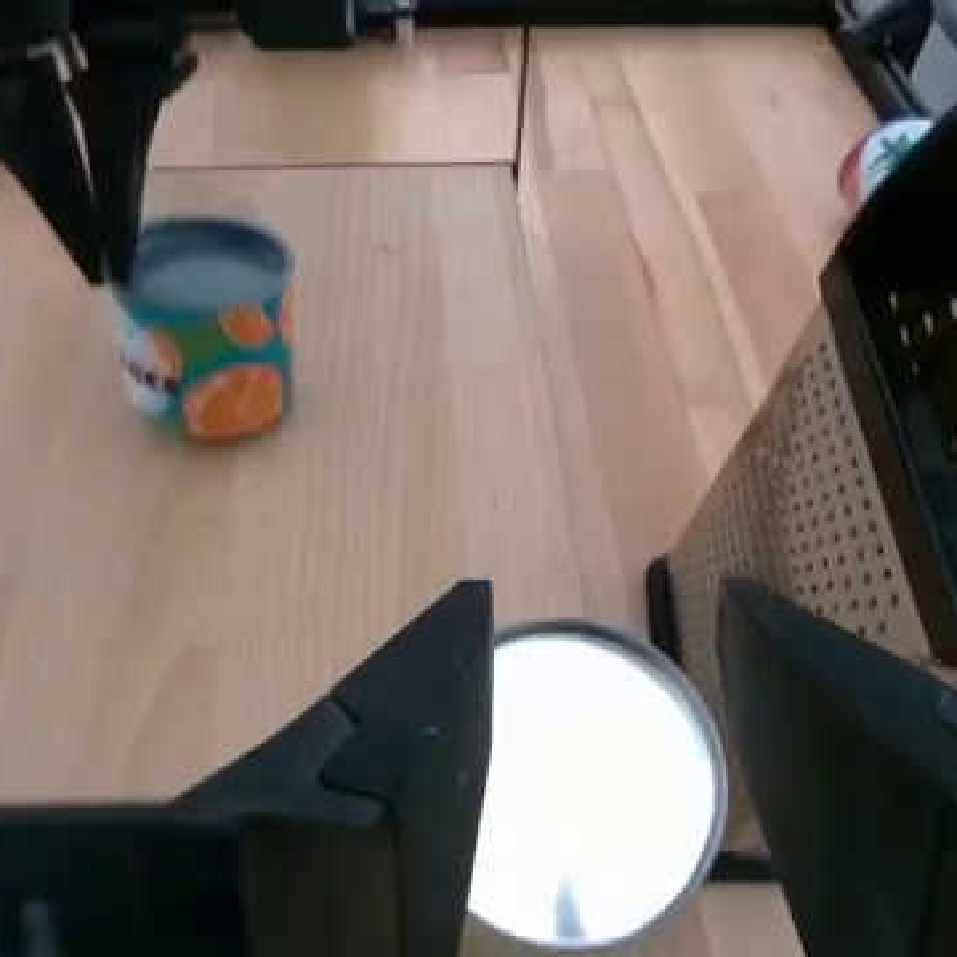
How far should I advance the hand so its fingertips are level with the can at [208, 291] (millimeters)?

205 mm.

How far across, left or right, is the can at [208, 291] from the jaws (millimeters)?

Left 123 mm.

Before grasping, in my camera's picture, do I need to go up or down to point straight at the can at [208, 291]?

Up.

